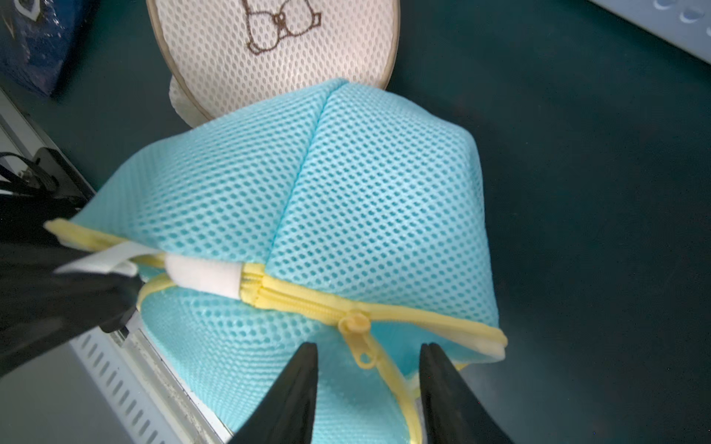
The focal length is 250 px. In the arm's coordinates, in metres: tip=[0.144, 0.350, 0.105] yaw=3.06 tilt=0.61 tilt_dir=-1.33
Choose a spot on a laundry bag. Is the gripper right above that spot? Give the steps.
Laundry bag: at (366, 184)
Going straight down, the gripper lands at: (393, 304)
Offset right in the picture ≈ 0.000 m
Offset up in the picture ≈ 0.063 m
Picture right, in the arm's axes = (cos(yaw), sin(yaw)) = (cos(3.06), sin(3.06)) = (-0.997, 0.082)
Picture up, in the arm's axes = (-sin(yaw), cos(yaw)) = (-0.082, -0.997)
Move = offset right × picture right + offset up × picture up = 0.000 × (-0.997, 0.082) + 0.063 × (-0.082, -0.997) = (-0.005, -0.063) m
New position = tip + move = (0.144, 0.350) + (-0.005, -0.063) = (0.139, 0.287) m
Length of the move = √((-0.005)² + (-0.063)²) = 0.063 m
Lined up (within 0.02 m)? 0.063 ≥ 0.02, so no
